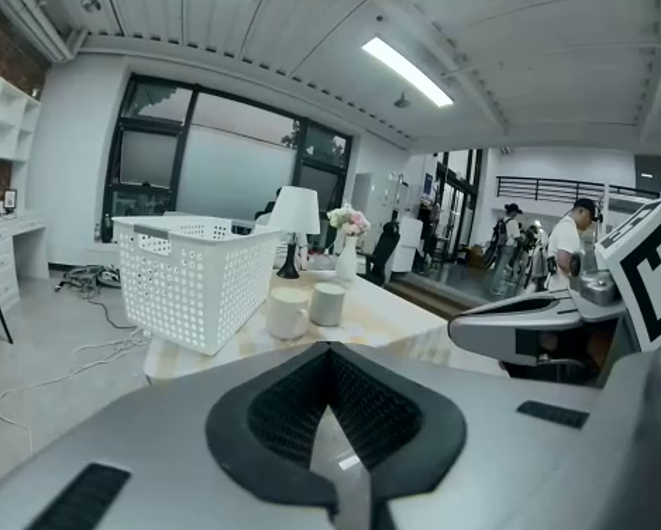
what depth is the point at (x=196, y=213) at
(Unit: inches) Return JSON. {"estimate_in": 99.9}
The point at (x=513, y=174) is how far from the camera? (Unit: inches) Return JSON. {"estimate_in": 217.0}
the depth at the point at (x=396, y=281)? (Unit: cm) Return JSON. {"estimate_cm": 381.3}
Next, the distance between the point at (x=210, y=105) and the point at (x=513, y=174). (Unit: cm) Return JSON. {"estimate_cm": 857.4}
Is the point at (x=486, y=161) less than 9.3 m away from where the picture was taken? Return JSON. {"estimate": true}
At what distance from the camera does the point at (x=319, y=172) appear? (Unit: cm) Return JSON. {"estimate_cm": 328.9}
